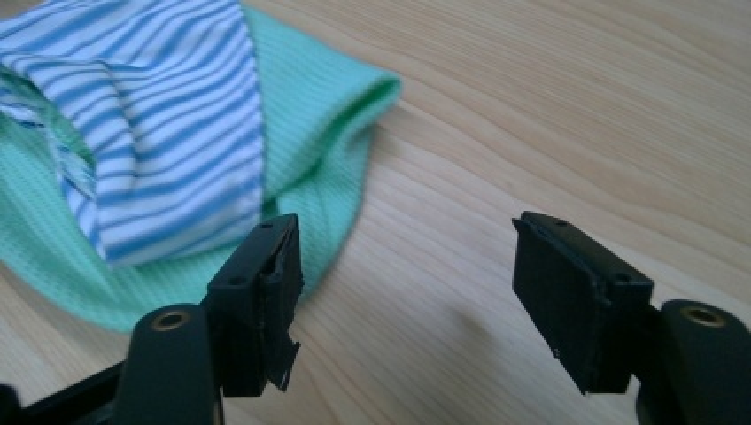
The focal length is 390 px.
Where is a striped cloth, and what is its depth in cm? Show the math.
Position in the image: (139, 66)
Opposite edges: (41, 132), (261, 132)
Size in pixels = 261 - 41 = 220 px
Real size ≈ 7.9 cm
Distance = focal length × real size / size in pixels = 390 × 7.9 / 220 = 14.0 cm
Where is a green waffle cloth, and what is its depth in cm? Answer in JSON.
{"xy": [330, 92], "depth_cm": 13.3}
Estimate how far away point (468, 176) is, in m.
0.147
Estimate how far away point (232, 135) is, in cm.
13.2
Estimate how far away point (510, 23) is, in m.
0.193
